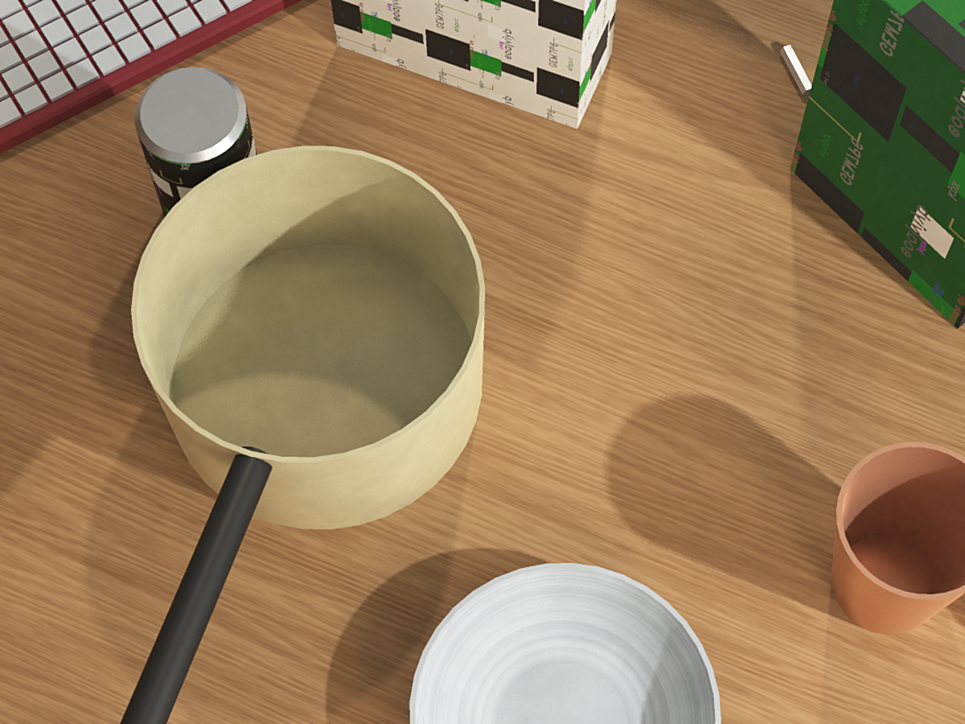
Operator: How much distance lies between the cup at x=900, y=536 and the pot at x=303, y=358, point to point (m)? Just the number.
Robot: 0.377
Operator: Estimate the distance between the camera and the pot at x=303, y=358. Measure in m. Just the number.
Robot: 1.214
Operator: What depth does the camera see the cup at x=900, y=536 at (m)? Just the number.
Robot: 1.159
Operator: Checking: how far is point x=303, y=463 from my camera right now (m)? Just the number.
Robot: 1.067
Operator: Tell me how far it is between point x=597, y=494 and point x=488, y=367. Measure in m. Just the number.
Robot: 0.107
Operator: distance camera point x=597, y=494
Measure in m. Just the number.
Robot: 1.178
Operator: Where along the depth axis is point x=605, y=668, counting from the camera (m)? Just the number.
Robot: 1.129
